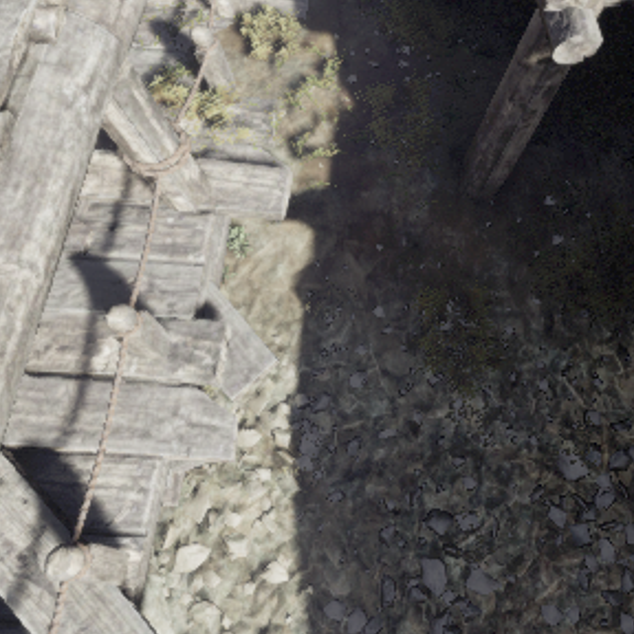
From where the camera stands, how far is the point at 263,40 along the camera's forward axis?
707 cm

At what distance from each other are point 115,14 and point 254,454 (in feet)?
13.0

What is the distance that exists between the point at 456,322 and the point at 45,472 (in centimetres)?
365

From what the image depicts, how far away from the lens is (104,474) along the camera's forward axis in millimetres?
5623

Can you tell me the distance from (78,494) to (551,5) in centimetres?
470

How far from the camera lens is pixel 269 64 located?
23.3 ft

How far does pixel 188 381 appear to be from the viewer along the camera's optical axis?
5849mm

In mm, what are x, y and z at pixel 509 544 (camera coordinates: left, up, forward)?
(-1743, -1953, 6529)

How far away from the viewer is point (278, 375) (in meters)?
6.92

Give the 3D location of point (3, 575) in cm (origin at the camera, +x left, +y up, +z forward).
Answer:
(196, -158, 526)

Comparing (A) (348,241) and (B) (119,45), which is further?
(A) (348,241)

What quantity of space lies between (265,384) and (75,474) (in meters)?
1.84

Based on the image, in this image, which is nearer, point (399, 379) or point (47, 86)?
point (47, 86)

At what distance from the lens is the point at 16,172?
3869 millimetres

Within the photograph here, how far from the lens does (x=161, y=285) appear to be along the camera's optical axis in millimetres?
6169

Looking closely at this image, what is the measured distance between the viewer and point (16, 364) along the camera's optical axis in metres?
3.74

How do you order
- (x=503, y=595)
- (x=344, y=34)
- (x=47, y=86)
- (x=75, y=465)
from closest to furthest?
(x=47, y=86) < (x=75, y=465) < (x=503, y=595) < (x=344, y=34)

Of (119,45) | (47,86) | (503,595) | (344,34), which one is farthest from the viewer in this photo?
(344,34)

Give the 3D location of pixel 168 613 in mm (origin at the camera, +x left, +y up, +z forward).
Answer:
(1142, -2321, 6542)

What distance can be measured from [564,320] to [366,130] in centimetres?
276

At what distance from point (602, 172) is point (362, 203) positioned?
2.43 metres

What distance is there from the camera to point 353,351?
6943mm
